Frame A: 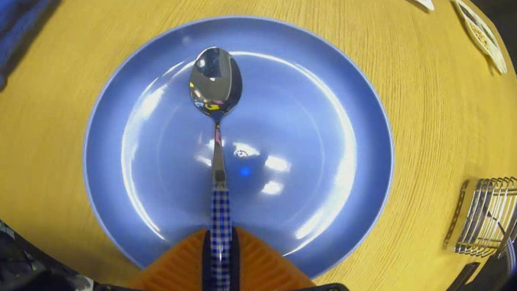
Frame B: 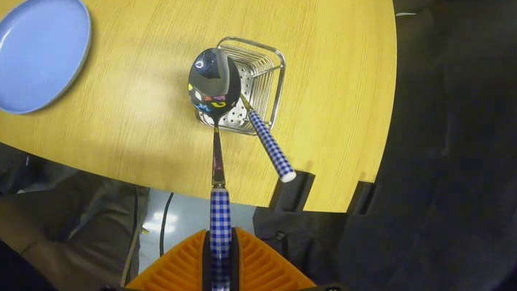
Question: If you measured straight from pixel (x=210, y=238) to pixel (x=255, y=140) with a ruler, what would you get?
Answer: 225 mm

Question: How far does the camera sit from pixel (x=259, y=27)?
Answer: 311 mm

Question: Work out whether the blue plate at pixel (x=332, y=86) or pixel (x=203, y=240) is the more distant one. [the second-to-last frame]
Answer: The blue plate at pixel (x=332, y=86)

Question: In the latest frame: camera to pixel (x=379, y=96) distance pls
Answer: 406 mm

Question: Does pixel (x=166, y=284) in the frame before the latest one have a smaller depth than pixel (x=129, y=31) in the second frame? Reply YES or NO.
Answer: YES

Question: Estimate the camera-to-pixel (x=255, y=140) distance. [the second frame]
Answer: 339 mm

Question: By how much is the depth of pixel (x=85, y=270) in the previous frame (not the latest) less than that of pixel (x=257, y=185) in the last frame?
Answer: 220 mm

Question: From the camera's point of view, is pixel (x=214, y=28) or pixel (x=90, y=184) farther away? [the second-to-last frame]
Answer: Pixel (x=214, y=28)

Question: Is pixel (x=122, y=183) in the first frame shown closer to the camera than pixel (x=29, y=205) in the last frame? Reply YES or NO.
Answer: YES

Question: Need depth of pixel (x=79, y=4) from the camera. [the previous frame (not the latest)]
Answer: 155 mm

